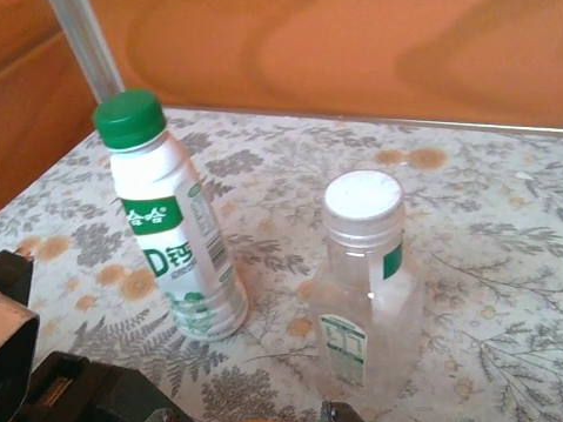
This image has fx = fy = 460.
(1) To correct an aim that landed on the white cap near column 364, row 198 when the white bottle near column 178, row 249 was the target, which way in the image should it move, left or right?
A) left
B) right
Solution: A) left
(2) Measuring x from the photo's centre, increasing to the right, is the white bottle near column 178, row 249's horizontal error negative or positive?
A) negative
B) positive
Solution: A) negative
